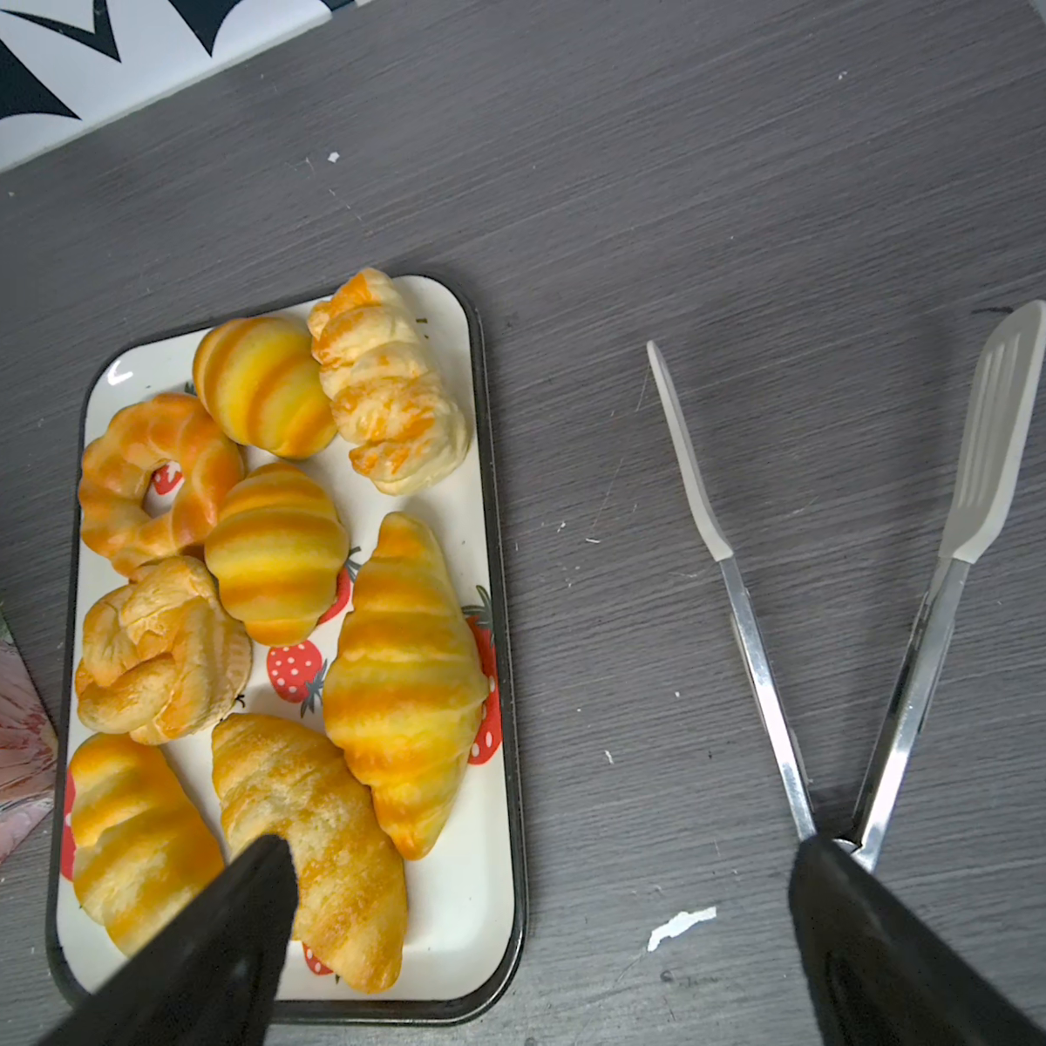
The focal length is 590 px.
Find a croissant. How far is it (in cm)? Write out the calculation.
Pixel: (400, 416)
Edges: (333, 296), (431, 484)
Size in the image = sqrt((431 - 333)^2 + (484 - 296)^2) = 212 px
Physical size: about 10.8 cm
Distance from the camera = focal length * physical size / size in the image = 590 * 10.8 / 212 = 30.1 cm
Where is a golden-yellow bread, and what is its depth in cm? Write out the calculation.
Pixel: (289, 793)
Edges: (228, 718), (400, 964)
Size in the image = sqrt((400 - 228)^2 + (964 - 718)^2) = 300 px
Physical size: about 13.7 cm
Distance from the camera = focal length * physical size / size in the image = 590 * 13.7 / 300 = 26.9 cm
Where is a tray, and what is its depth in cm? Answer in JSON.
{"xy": [464, 939], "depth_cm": 27.4}
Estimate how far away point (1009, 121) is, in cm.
29.2
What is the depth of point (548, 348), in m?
0.327
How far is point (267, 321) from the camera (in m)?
0.319
